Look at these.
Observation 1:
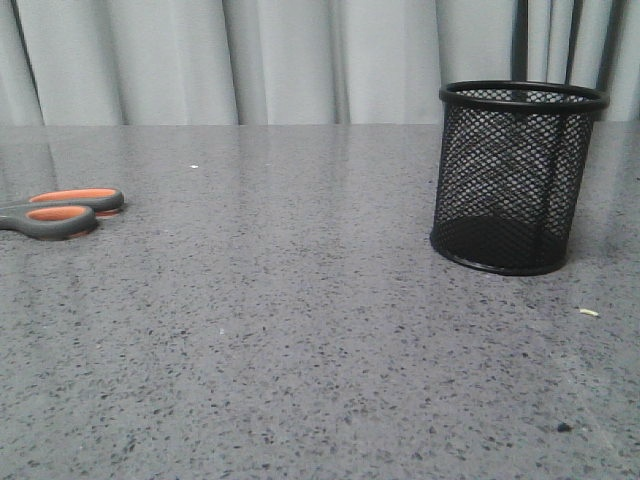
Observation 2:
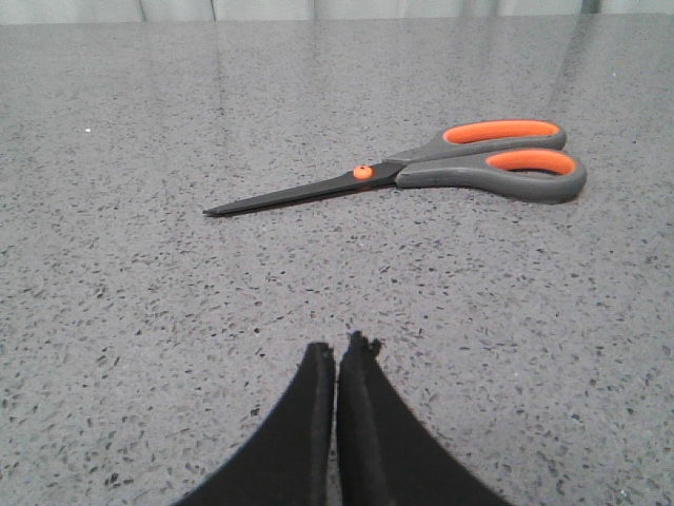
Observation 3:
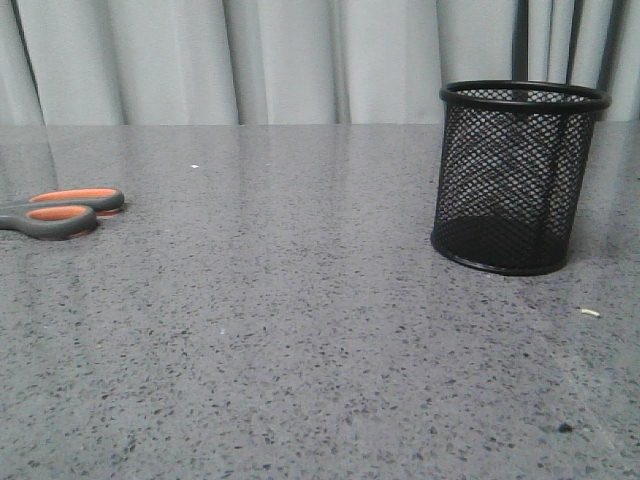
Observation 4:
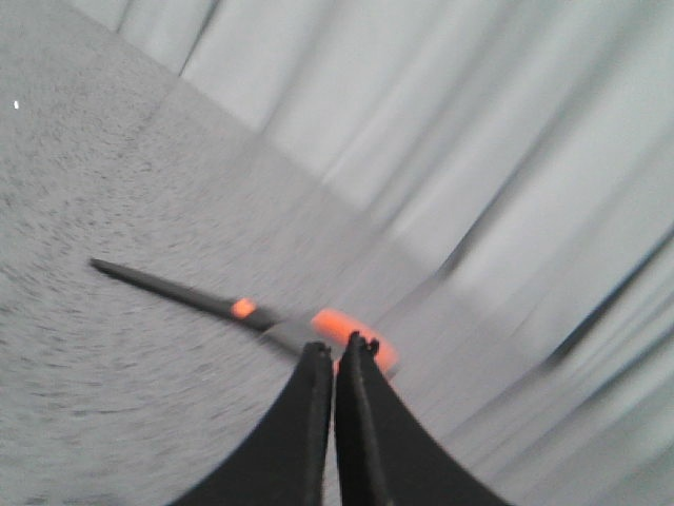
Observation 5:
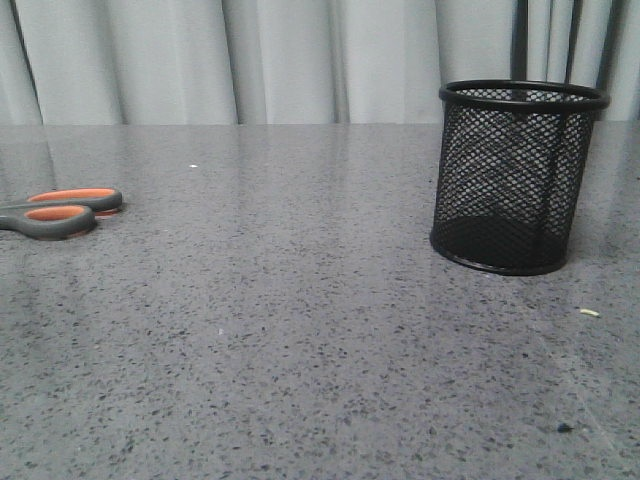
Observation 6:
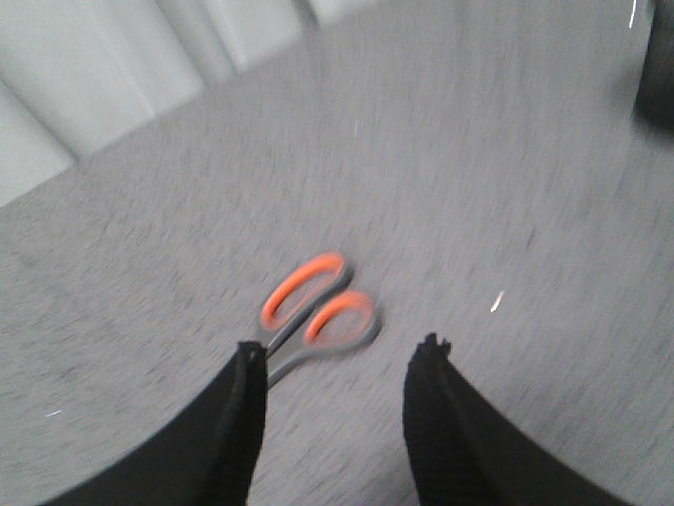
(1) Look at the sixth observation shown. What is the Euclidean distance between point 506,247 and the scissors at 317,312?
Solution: Somewhere around 13.0 centimetres.
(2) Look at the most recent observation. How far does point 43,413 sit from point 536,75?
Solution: My estimate is 45.2 centimetres.
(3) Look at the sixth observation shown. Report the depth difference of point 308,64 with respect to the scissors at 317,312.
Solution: That's about 20.5 centimetres.
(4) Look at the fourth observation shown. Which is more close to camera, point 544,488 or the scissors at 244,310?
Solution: It looks like the scissors at 244,310 is nearer.
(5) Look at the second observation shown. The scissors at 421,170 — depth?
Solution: The camera is 26.3 centimetres from the scissors at 421,170.
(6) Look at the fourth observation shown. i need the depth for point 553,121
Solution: Approximately 63.1 centimetres.
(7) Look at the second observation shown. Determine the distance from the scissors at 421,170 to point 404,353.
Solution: 11.6 centimetres
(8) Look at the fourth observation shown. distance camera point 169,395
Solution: I'd say 20.9 centimetres.
